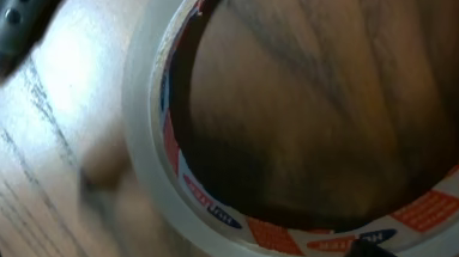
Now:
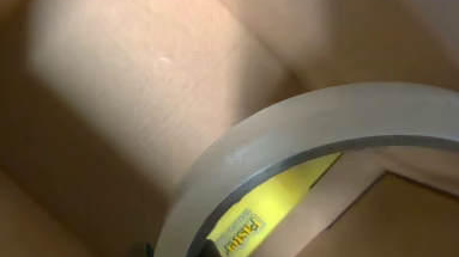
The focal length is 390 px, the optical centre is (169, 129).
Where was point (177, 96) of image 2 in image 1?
out of view
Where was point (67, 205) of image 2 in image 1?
out of view
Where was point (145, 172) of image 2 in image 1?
out of view
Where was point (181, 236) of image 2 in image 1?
moved
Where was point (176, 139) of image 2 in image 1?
out of view
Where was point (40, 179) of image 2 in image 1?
out of view
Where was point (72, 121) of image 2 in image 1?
out of view
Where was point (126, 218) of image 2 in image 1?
out of view
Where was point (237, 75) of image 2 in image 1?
out of view
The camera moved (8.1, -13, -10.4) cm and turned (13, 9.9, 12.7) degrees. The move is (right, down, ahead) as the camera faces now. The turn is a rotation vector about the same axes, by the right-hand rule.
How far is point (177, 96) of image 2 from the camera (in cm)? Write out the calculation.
Match in image 1: out of view, so can't triangulate
Estimated depth ≈ 18.2 cm
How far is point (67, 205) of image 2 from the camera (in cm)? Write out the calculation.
Match in image 1: out of view, so can't triangulate
Estimated depth ≈ 18.7 cm
